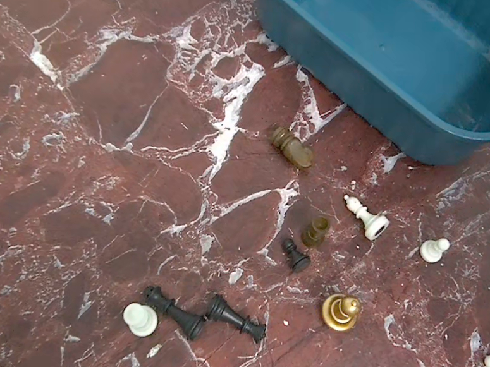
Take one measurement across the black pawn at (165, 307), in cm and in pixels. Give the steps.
Physical size ≈ 4.7 cm
Edges: (143, 292), (200, 331)
Apparent size = √((200 − 143)² + (331 − 292)²) = 69 px
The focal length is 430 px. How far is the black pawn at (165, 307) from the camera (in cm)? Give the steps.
Depth = focal length × physical size ÷ apparent size = 430 × 4.7 ÷ 69 = 29.3 cm
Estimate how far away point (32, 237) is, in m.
0.309
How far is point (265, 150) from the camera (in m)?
0.348
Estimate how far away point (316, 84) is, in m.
0.373
